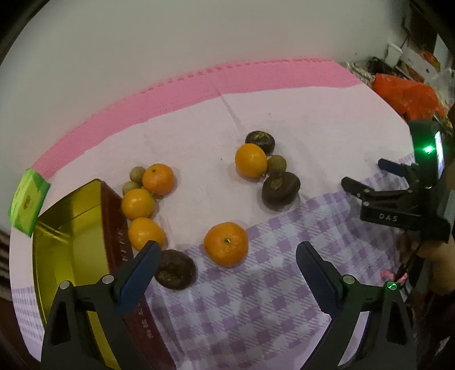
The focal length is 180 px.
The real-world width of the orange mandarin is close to 0.045 m.
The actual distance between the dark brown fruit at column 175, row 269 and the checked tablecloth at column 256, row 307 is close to 0.091 m.
